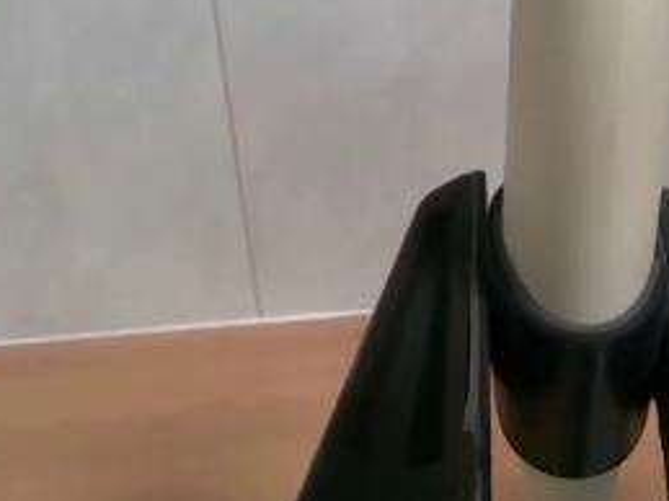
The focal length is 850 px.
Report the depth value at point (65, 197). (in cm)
Approximately 69.0 centimeters.
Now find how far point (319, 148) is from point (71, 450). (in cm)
Somewhere around 27.8 centimeters.
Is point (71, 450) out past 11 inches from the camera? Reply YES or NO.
YES
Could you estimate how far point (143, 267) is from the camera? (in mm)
Point (143, 267) sits about 717 millimeters away.
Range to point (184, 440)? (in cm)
Depth: 61.7 centimeters.
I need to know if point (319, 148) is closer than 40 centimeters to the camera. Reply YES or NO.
NO
